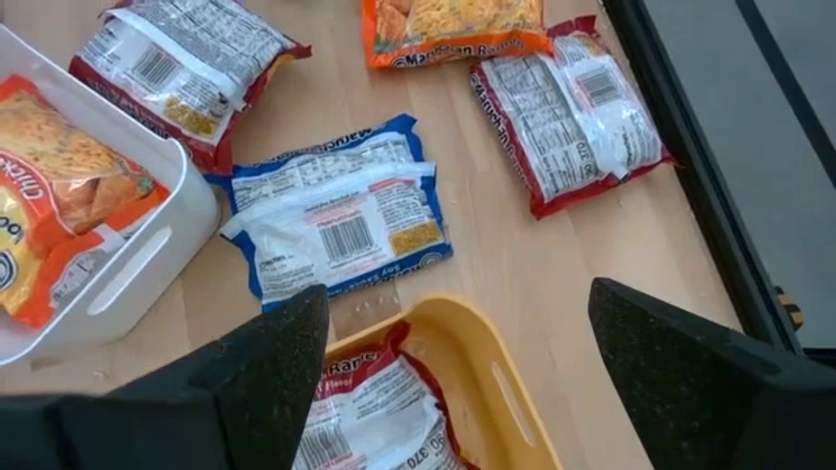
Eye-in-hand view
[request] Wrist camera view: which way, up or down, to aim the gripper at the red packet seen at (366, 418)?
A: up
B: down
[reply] B
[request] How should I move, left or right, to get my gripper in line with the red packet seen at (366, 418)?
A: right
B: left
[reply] B
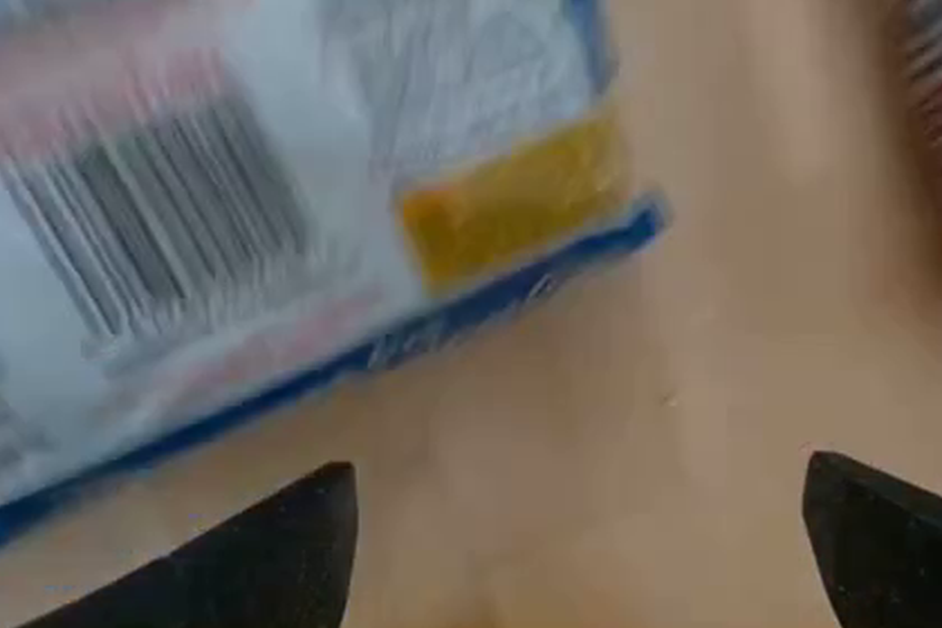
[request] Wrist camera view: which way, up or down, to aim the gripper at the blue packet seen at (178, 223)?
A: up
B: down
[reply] A
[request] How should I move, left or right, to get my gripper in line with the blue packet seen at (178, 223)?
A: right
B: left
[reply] B
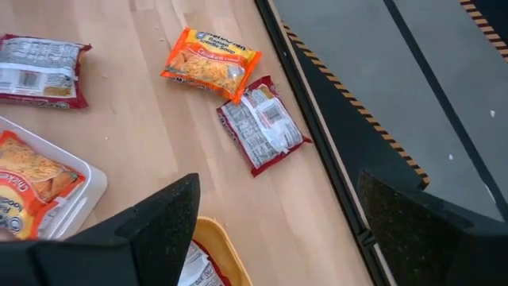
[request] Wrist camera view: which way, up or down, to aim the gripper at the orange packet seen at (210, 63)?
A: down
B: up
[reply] B
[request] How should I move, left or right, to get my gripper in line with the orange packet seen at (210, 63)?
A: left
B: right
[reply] A
